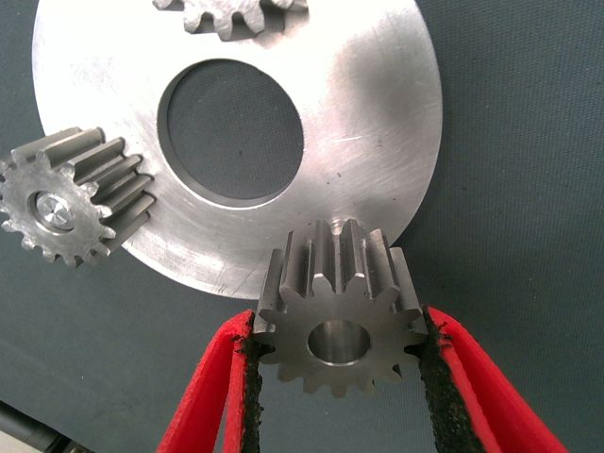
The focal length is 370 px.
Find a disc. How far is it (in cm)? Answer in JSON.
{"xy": [377, 123], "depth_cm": 11.3}
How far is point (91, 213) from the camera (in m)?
0.11
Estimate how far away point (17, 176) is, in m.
0.11
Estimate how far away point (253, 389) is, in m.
0.08
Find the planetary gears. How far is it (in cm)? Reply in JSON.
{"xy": [334, 311], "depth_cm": 8.3}
